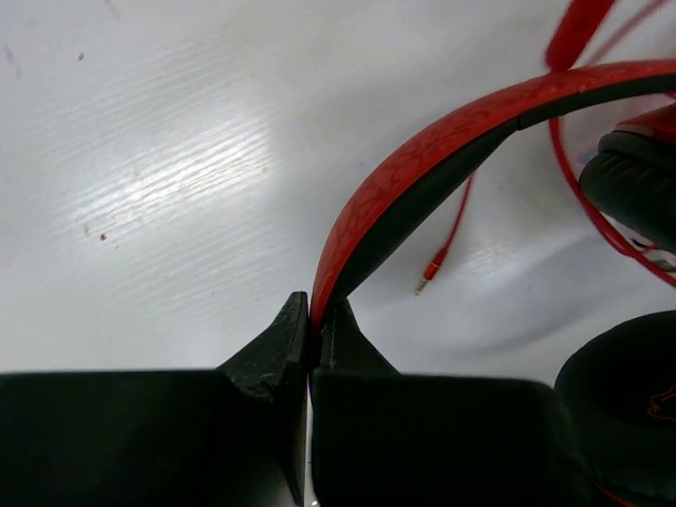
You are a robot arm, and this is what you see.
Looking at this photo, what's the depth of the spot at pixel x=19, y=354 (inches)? roughly 10.9 inches
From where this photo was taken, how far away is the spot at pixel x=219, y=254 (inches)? roughly 10.8 inches
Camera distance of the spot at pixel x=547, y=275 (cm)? roughly 30.4 centimeters
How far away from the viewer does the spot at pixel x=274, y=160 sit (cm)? roughly 26.2 centimeters
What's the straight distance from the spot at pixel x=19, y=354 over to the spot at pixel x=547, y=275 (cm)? roughly 37.4 centimeters
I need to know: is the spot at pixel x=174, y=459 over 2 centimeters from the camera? yes
